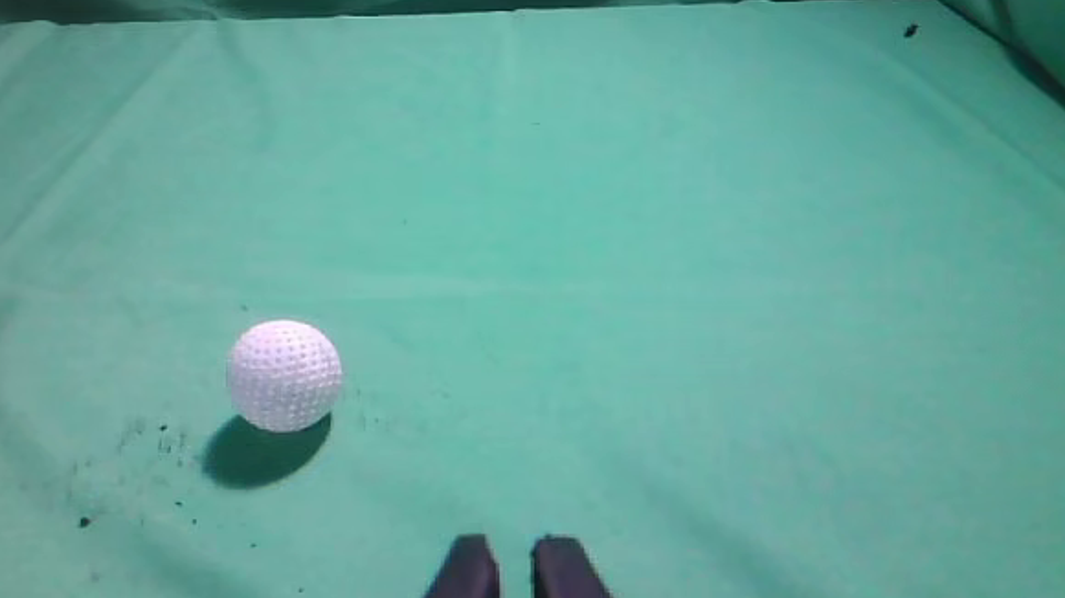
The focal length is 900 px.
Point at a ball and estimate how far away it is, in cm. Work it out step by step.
Pixel: (285, 375)
Endpoints: (226, 376), (342, 376)
Apparent size = 342 - 226 = 116 px
Actual size ≈ 3.9 cm
Distance from the camera = focal length · actual size / apparent size = 900 · 3.9 / 116 = 30.3 cm
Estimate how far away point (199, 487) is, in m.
0.31
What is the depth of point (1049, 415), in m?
0.31
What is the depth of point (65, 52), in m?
0.65
